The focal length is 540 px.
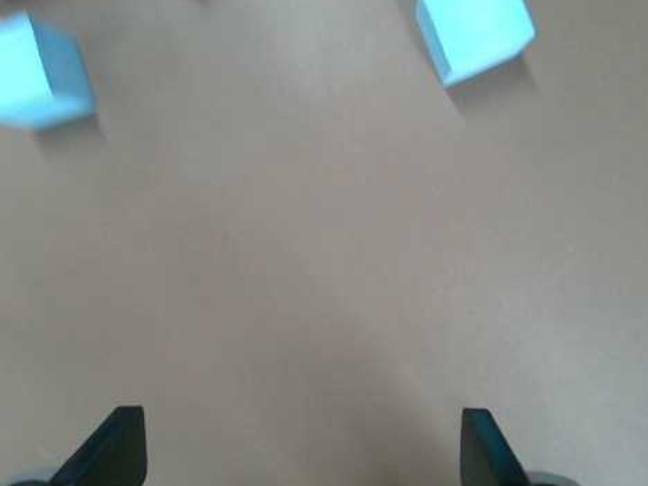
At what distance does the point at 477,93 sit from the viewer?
419 millimetres

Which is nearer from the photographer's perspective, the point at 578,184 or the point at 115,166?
the point at 578,184

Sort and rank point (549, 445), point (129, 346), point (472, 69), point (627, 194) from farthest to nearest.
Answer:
1. point (129, 346)
2. point (549, 445)
3. point (627, 194)
4. point (472, 69)

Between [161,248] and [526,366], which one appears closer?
[526,366]

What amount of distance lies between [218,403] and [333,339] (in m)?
0.12

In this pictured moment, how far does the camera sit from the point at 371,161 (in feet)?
1.43

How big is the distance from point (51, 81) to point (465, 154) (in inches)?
12.75

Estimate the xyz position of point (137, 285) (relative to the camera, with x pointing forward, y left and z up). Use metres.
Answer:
(0.473, 0.163, -0.037)

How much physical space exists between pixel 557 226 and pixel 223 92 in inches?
11.51

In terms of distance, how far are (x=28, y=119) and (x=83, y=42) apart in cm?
8.1

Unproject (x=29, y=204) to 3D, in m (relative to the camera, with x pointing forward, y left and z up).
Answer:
(0.478, 0.260, 0.035)

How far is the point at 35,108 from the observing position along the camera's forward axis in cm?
42.1

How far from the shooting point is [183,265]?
0.47m

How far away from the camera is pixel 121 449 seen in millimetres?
136

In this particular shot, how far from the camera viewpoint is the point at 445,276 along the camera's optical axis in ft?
1.44

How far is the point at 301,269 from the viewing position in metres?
0.45

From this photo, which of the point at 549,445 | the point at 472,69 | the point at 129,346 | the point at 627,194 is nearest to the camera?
the point at 472,69

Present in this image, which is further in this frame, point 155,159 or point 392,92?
point 155,159

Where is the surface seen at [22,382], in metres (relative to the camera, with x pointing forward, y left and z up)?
(0.498, 0.277, -0.128)

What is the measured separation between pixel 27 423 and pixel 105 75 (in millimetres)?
325

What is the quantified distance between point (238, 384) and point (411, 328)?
158 millimetres

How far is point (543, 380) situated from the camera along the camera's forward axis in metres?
0.44

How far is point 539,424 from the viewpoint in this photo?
1.447 feet
